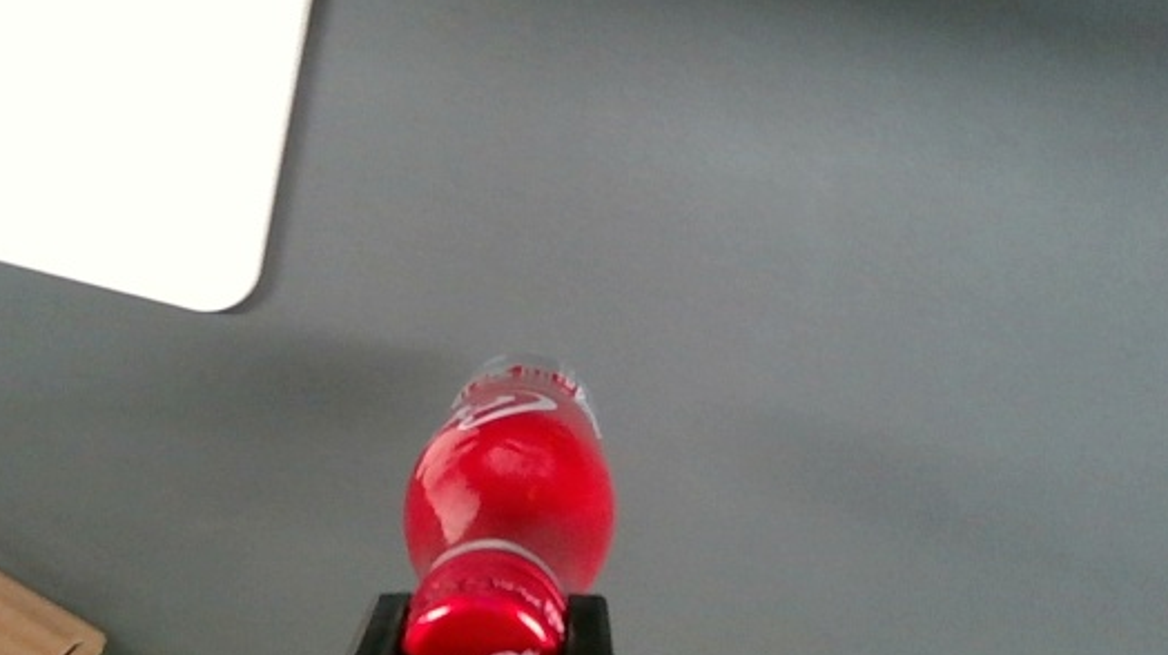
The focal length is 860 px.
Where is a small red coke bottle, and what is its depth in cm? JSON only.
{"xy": [509, 509], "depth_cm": 18.4}
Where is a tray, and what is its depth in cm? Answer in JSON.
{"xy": [63, 18], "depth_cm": 50.5}
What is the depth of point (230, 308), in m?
0.54
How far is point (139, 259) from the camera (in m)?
0.53
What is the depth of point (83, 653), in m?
0.56
